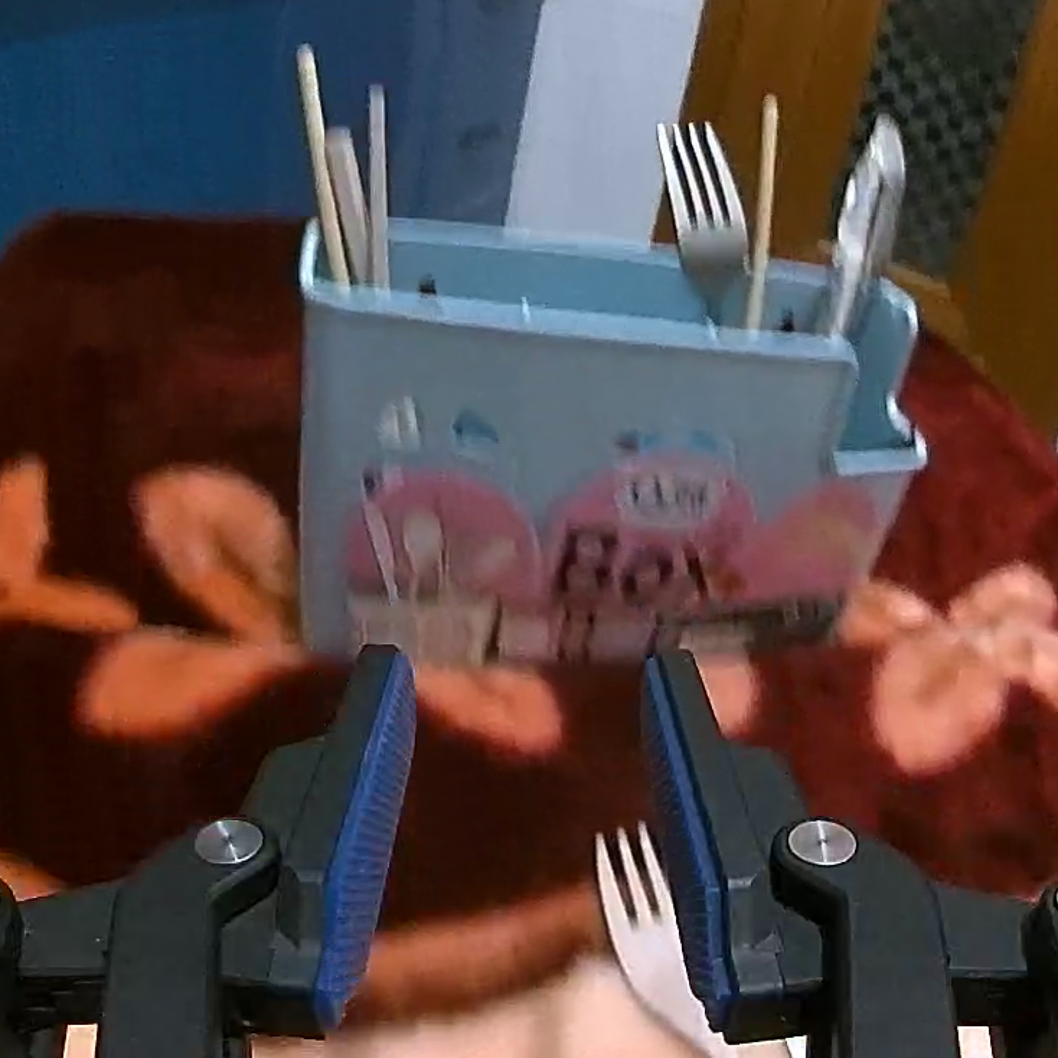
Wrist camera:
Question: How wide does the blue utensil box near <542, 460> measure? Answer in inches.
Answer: roughly 5.0 inches

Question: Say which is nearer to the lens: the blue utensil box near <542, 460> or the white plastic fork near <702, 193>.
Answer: the blue utensil box

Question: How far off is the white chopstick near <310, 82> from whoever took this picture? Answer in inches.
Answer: Estimated at 9.2 inches.

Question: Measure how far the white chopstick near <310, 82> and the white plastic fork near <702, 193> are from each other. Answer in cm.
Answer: 12.7 centimetres or so.

